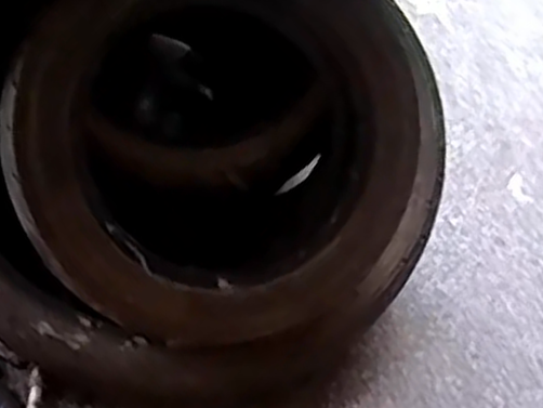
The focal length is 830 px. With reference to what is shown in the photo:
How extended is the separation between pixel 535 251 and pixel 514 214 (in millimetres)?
56

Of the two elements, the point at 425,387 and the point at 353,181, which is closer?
the point at 353,181

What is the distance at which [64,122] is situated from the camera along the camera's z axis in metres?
0.673

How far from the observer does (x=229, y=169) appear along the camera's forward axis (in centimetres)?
80.7

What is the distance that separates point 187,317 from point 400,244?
223 millimetres

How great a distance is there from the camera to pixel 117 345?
2.482ft

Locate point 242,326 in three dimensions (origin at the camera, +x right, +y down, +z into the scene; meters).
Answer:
(-0.026, 0.109, 0.743)

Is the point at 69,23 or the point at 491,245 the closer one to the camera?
the point at 69,23

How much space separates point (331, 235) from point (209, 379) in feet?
0.571

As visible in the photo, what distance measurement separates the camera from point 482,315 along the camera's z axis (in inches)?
35.48

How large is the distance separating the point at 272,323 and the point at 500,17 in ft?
2.469

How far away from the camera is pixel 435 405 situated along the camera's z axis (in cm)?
82.1

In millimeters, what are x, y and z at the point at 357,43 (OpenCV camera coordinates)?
(74, -138, 725)

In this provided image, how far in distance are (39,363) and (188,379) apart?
0.142 meters

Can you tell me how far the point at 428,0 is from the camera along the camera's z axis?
4.292 ft

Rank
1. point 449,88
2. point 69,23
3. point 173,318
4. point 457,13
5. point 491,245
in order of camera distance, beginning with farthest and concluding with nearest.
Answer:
point 457,13
point 449,88
point 491,245
point 173,318
point 69,23

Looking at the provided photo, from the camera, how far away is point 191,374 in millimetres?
764

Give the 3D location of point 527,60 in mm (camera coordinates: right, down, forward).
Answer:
(362, -205, 1208)

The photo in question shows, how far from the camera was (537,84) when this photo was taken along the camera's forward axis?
1.169 metres

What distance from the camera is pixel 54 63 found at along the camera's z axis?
0.657 meters

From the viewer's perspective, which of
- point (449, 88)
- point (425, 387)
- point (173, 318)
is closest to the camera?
point (173, 318)

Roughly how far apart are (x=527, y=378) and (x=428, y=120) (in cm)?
27.4

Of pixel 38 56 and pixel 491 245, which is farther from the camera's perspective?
pixel 491 245
